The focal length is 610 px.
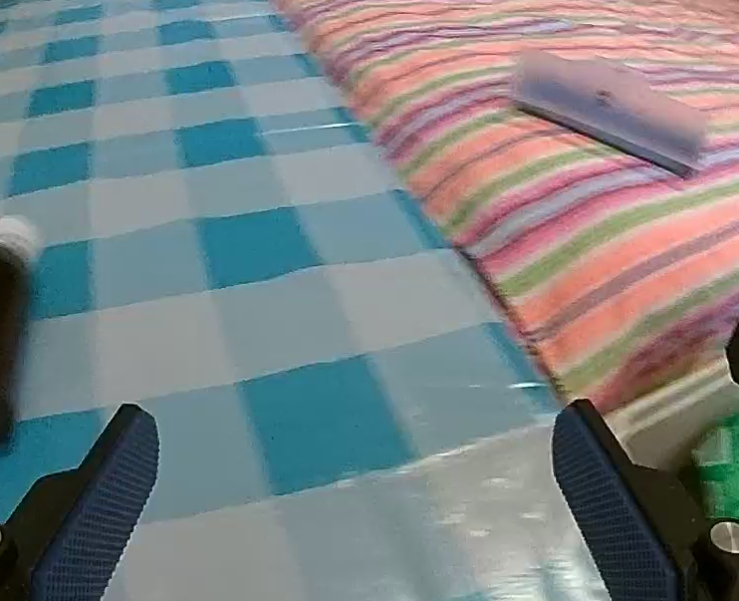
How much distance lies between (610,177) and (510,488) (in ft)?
0.810

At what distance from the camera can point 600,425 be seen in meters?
0.106

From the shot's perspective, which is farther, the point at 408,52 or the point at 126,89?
the point at 408,52

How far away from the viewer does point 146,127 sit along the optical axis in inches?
15.39

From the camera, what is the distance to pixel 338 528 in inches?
8.00

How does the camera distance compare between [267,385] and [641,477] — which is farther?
[267,385]

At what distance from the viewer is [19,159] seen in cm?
35.1

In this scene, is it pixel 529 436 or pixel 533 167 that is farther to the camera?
pixel 533 167

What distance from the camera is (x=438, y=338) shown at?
274 mm

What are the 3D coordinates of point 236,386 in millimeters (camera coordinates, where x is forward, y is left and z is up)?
(245, 54, -35)

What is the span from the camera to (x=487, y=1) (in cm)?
67.0

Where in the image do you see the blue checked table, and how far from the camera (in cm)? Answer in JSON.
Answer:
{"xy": [251, 242], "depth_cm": 31.1}

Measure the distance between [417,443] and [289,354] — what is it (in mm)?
67

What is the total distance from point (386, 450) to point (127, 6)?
590 mm

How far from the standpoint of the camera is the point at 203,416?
0.761 feet

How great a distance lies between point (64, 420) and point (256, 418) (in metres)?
0.079

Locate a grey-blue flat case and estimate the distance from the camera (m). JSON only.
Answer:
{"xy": [611, 106], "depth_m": 0.386}

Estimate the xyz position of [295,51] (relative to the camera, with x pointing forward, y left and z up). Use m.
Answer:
(0.508, 0.065, 0.220)

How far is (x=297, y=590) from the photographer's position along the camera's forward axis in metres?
0.185
